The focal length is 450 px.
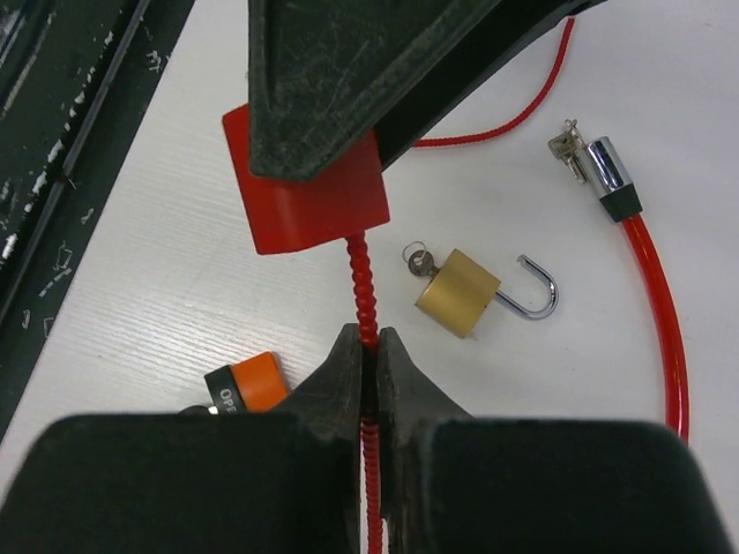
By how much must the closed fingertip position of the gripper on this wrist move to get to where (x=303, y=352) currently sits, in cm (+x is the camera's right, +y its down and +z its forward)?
(-4.6, 2.8, 15.0)

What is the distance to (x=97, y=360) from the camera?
0.945ft

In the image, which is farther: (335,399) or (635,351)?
(635,351)

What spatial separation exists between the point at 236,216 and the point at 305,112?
24.6 cm

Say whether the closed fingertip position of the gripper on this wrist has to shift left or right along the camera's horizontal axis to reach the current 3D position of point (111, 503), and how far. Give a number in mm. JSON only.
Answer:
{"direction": "left", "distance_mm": 17}

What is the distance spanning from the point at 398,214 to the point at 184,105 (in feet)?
0.56

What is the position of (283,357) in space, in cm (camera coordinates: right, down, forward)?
(-5.9, 4.9, 29.8)

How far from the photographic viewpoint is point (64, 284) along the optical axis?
306 mm

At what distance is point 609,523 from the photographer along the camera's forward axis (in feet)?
0.10

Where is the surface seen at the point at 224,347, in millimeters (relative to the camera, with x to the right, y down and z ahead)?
(-98, 43, 296)

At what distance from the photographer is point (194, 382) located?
291 millimetres

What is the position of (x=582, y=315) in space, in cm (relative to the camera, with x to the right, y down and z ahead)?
(14.9, 2.4, 32.2)

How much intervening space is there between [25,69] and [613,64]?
17.32 inches

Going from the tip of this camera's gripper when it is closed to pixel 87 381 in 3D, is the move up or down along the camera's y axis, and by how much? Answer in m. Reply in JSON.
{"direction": "down", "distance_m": 0.045}

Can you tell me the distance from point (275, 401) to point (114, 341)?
114 mm

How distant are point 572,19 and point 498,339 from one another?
263 millimetres

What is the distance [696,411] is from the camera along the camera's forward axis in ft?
1.05

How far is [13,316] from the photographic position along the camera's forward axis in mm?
300

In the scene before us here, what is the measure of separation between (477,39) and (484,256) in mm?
227

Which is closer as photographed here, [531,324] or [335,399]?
[335,399]

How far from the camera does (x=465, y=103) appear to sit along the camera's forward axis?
13.40 inches

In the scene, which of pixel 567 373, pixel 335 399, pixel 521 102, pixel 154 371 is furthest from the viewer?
pixel 521 102

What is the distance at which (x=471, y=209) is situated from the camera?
1.073 feet

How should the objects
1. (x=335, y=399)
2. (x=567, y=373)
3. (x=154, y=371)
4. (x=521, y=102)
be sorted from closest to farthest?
(x=335, y=399) → (x=154, y=371) → (x=567, y=373) → (x=521, y=102)

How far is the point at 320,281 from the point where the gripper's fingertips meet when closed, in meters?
0.16

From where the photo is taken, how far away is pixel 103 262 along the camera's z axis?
298 millimetres

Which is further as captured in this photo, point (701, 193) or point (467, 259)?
point (701, 193)
